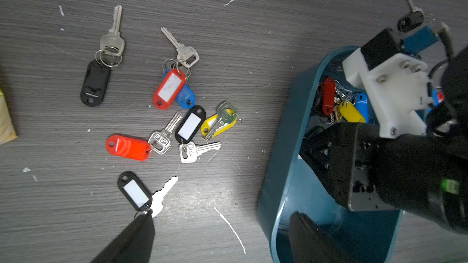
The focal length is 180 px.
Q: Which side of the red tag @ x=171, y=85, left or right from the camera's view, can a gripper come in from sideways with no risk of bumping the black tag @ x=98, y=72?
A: right
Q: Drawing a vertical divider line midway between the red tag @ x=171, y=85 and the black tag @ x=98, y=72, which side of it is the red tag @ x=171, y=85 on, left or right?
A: right
